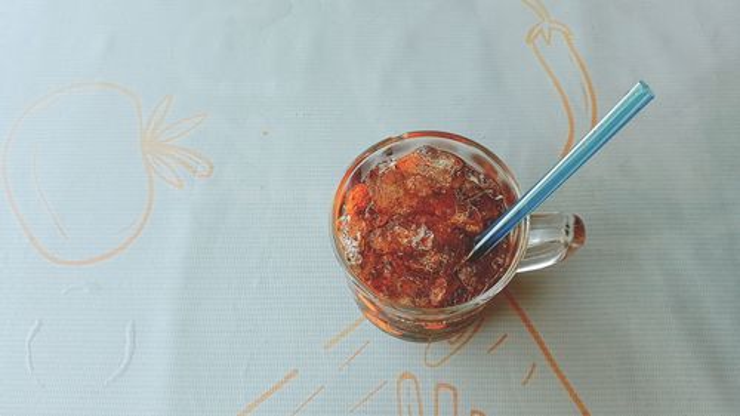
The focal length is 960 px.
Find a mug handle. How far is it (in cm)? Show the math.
Position in the image: (552, 239)
Endpoints: (517, 270), (579, 216)
Apparent size = sqrt((579 - 517)^2 + (270 - 216)^2) = 82 px
Physical size ≈ 3.6 cm
Distance = focal length * physical size / apparent size = 960 * 3.6 / 82 = 42.1 cm
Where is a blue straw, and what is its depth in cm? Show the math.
Position in the image: (564, 168)
Endpoints: (468, 259), (648, 88)
Apparent size = sqrt((648 - 468)^2 + (259 - 88)^2) = 248 px
Physical size ≈ 9.4 cm
Distance = focal length * physical size / apparent size = 960 * 9.4 / 248 = 36.4 cm
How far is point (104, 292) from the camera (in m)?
0.45
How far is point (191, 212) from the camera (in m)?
0.47
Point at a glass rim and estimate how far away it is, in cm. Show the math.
Position in the image: (416, 310)
Endpoints: (347, 168), (508, 282)
Apparent size = sqrt((508 - 347)^2 + (282 - 168)^2) = 197 px
Physical size ≈ 8.4 cm
Distance = focal length * physical size / apparent size = 960 * 8.4 / 197 = 40.9 cm
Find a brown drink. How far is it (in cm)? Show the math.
Position in the image: (422, 228)
Endpoints: (341, 213), (514, 246)
Apparent size = sqrt((514 - 341)^2 + (246 - 213)^2) = 176 px
Physical size ≈ 7.6 cm
Distance = focal length * physical size / apparent size = 960 * 7.6 / 176 = 41.5 cm
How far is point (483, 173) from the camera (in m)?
0.43
